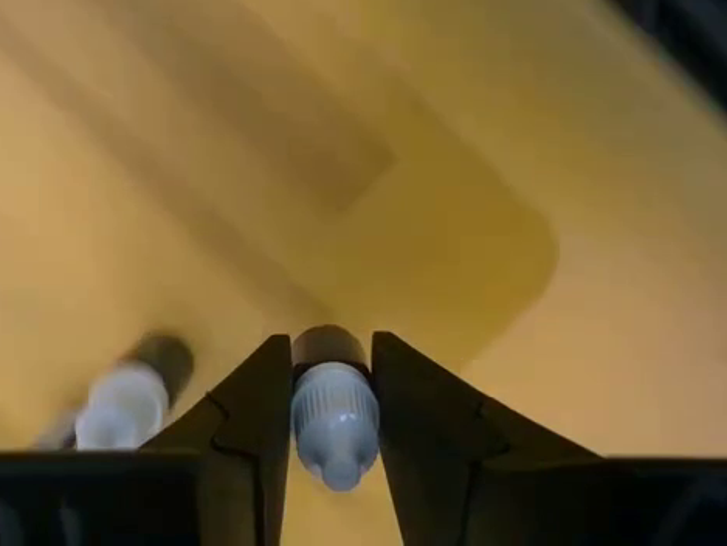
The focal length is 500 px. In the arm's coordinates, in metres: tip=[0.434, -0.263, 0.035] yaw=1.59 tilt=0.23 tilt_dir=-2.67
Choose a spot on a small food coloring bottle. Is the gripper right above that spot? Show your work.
Small food coloring bottle: at (332, 394)
Spot straight below the gripper: (337, 359)
Error right in the image ≈ 0.000 m
Error up in the image ≈ 0.002 m
Image right, in the arm's axes = (cos(yaw), sin(yaw)) = (cos(1.59), sin(1.59)) = (-0.019, 1.000)
Image up, in the arm's axes = (-sin(yaw), cos(yaw)) = (-1.000, -0.019)
Move = error right × image right + error up × image up = 0.000 × (-0.019, 1.000) + 0.002 × (-1.000, -0.019) = (-0.002, 0.000) m
Target = tip + move = (0.434, -0.263) + (-0.002, 0.000) = (0.432, -0.263) m
Length of the move = √((-0.002)² + 0.000²) = 0.002 m
Lined up (within 0.02 m)? 0.002 < 0.02, so yes
